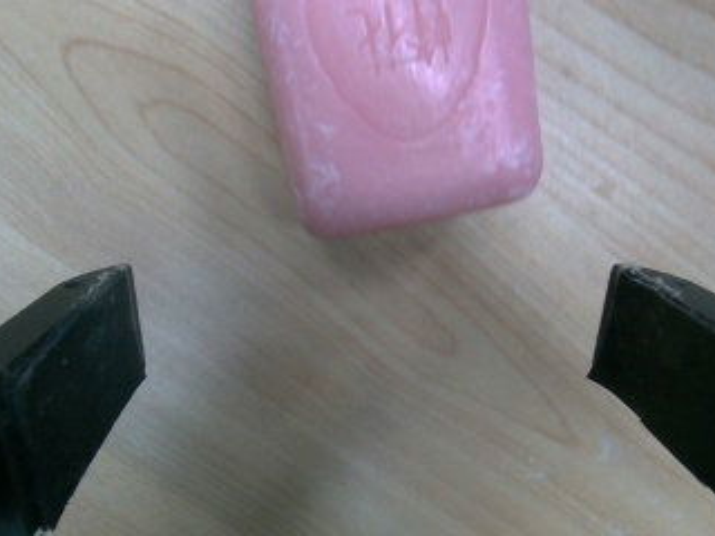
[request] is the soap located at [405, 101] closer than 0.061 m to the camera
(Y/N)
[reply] N.
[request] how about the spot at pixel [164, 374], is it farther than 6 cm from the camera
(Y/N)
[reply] Y.
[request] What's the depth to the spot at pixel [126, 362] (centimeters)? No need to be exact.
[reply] The camera is separated from the spot at pixel [126, 362] by 9 cm.
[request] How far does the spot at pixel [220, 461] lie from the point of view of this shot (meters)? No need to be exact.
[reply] Looking through the camera, the spot at pixel [220, 461] is about 0.14 m away.
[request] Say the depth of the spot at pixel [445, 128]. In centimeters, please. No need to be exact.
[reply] From the viewpoint of this photo, the spot at pixel [445, 128] is 9 cm away.
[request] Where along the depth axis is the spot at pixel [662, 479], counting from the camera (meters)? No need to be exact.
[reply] The estimated depth of the spot at pixel [662, 479] from the camera is 0.15 m.
